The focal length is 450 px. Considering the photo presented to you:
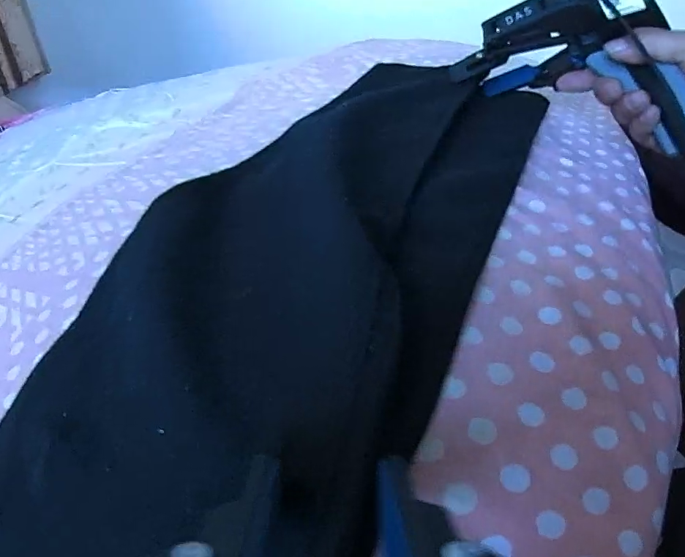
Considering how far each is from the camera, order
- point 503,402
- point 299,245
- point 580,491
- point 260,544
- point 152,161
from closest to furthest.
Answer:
1. point 260,544
2. point 580,491
3. point 503,402
4. point 299,245
5. point 152,161

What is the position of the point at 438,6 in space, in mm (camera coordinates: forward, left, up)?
(1113, -277, 798)

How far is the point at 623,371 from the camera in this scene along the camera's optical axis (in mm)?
149

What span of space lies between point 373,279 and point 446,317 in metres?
0.034

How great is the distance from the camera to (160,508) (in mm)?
110

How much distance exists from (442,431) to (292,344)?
2.26 inches

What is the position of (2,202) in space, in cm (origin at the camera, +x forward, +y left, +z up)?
(43.2, 41.0, 11.4)

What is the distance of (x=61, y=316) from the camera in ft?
0.710

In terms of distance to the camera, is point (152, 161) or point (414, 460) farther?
point (152, 161)

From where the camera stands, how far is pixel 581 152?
0.984 ft

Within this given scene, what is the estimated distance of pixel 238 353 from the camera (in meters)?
0.147

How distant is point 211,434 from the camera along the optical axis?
0.404 ft

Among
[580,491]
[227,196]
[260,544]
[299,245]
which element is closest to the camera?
[260,544]

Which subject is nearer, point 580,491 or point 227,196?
point 580,491

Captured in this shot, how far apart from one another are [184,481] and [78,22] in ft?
7.350

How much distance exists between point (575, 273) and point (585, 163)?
0.459 ft

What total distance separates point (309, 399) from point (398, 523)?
0.056m

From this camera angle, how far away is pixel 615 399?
13.9 centimetres

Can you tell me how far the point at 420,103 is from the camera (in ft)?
1.008

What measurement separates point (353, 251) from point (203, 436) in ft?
0.289

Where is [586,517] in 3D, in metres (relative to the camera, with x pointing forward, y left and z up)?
(0.107, -0.076, -0.069)

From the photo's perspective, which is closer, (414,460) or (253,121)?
(414,460)

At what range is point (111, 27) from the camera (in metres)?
1.705
